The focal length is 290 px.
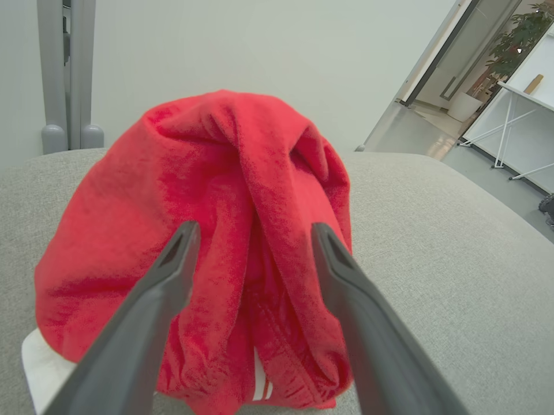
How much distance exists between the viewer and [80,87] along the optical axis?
47.9 centimetres

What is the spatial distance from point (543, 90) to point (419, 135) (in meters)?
1.173

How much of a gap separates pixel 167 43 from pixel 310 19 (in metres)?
0.328

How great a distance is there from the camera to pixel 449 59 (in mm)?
3863

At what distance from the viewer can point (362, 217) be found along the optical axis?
1.358ft

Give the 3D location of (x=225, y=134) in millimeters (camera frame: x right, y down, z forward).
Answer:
(-19, -28, 105)

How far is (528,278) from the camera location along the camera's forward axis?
51.4 centimetres

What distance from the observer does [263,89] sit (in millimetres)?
699

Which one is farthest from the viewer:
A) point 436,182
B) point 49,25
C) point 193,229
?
point 436,182

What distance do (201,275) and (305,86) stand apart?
75.2cm

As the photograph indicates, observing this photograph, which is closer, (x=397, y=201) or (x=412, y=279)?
(x=412, y=279)

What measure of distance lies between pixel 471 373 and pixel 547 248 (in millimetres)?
592

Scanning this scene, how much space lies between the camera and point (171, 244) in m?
0.092

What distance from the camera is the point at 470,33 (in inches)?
146.69

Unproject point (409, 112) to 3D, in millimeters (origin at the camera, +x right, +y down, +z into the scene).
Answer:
(1761, -1271, 3974)

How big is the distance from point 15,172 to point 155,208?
0.276 m

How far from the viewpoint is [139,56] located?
50.0 cm

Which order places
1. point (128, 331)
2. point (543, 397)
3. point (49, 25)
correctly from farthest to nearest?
point (49, 25), point (543, 397), point (128, 331)

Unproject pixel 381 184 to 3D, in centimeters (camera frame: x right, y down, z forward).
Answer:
(18.7, -4.1, 53.7)

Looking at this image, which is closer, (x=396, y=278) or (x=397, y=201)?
(x=396, y=278)

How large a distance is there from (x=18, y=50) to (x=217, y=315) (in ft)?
1.817

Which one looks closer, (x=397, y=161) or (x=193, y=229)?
(x=193, y=229)

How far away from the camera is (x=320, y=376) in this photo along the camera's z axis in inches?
5.29
